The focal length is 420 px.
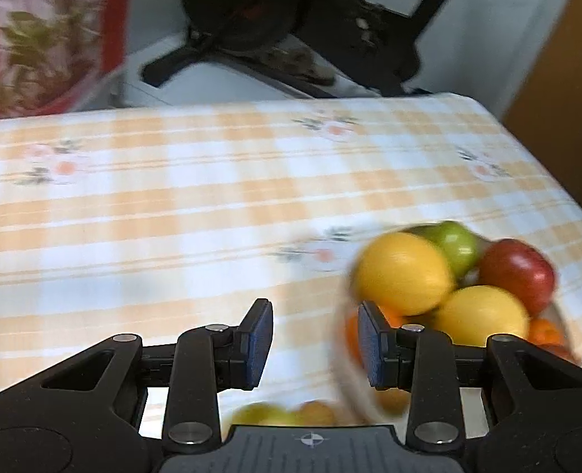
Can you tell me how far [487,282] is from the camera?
27.8cm

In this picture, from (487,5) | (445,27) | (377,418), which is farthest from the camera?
(445,27)

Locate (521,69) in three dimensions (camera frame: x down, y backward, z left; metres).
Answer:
(-0.540, -1.141, -0.753)

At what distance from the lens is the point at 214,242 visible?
0.306m

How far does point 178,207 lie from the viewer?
320mm

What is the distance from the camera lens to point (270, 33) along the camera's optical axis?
3.940 feet

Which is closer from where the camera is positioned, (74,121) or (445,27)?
(74,121)

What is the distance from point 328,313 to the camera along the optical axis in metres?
0.287

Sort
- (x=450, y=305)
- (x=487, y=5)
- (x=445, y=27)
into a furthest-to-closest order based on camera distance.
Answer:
(x=445, y=27) → (x=487, y=5) → (x=450, y=305)

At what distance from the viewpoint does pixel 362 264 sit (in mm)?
270

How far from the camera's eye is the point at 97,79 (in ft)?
2.799

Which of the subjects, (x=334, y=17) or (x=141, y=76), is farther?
(x=141, y=76)

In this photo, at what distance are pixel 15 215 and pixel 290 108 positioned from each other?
29.8cm

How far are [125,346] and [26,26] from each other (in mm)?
750

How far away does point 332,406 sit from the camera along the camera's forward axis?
223 mm

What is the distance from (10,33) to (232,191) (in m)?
0.570

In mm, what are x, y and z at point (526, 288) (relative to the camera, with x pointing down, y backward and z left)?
(39, -262, -166)

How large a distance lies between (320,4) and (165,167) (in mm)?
975

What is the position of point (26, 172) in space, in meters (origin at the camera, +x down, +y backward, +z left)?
(-0.051, -0.307, 0.230)

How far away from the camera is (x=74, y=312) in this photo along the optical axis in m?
0.246

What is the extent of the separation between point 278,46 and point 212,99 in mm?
324

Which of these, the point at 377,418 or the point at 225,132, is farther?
the point at 225,132

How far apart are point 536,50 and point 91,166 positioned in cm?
131.6
